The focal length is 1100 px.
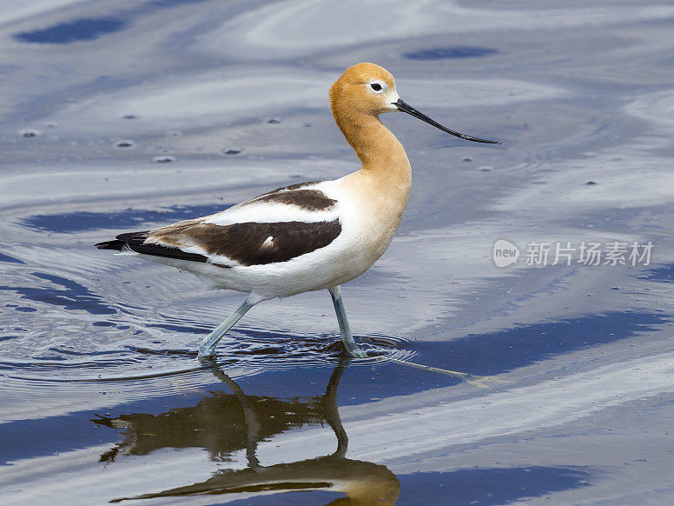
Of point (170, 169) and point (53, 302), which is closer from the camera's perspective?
point (53, 302)

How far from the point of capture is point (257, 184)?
1049 centimetres

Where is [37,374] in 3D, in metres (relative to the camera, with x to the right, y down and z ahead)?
(-1.87, 0.76, 6.86)

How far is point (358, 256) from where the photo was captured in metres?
6.80

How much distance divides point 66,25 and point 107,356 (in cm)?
789

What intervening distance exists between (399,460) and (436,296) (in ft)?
8.69

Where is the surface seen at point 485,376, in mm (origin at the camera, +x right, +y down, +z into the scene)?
(940, 781, 6916)

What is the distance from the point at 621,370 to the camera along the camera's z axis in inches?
274

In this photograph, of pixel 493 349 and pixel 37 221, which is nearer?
pixel 493 349

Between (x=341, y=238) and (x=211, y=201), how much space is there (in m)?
3.59

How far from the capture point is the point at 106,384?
6.74 meters

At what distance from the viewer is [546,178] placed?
10.5m

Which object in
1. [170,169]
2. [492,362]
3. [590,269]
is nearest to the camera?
[492,362]

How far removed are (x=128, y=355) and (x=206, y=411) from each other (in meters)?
1.04

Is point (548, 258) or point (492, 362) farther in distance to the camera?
point (548, 258)

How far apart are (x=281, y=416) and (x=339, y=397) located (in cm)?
43

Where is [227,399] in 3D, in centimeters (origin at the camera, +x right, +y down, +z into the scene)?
(-66, 88, 659)

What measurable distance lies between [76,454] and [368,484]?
1586 millimetres

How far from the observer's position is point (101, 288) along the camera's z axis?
8.45m

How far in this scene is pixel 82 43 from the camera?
13.6 m

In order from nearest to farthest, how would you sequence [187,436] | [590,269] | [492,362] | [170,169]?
[187,436] → [492,362] → [590,269] → [170,169]

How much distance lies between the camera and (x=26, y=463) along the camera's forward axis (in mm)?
5737

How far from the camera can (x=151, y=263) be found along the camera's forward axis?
9.06 metres
